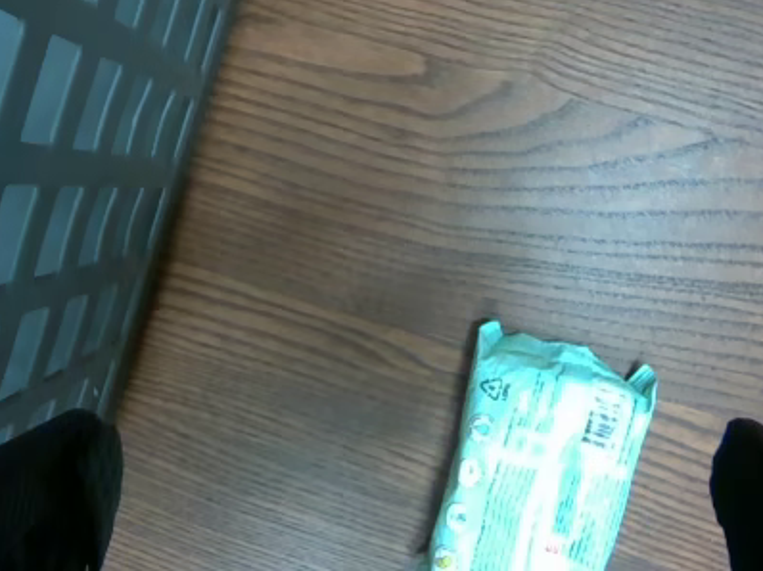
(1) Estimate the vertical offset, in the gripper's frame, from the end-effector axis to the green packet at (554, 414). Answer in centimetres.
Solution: down by 11.2 cm
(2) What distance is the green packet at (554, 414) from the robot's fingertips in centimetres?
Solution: 18.0 cm
